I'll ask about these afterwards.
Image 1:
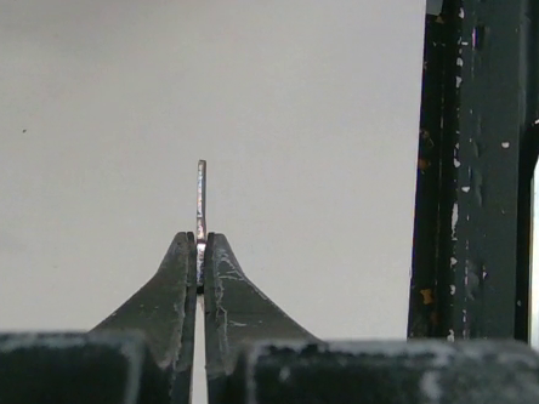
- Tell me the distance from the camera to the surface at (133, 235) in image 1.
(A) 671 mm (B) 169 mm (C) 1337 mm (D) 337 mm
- (D)
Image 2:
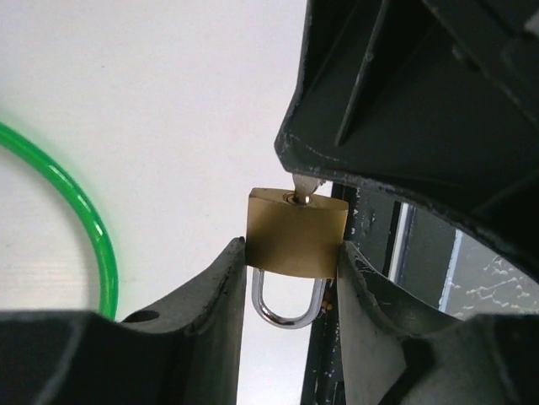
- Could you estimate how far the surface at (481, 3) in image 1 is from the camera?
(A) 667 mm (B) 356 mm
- (B)
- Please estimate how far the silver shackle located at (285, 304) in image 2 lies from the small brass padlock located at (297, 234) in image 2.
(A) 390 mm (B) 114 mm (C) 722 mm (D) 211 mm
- (D)
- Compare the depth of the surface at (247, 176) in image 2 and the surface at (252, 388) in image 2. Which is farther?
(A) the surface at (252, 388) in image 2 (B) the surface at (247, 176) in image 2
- (A)
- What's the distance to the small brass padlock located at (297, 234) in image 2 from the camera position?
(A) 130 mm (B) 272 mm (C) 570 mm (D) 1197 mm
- (A)
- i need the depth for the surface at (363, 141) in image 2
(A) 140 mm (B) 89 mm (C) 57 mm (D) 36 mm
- (B)
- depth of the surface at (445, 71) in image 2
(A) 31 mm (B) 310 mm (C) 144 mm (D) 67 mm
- (D)
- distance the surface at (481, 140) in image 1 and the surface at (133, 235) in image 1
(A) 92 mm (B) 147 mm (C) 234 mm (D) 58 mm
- (C)
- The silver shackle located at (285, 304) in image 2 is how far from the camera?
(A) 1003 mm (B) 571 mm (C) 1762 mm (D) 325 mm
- (D)
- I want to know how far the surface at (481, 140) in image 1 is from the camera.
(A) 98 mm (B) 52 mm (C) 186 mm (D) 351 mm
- (D)
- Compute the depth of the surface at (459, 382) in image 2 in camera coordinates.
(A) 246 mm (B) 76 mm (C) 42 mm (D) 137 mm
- (C)
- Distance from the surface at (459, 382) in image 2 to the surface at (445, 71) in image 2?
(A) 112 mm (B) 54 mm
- (B)
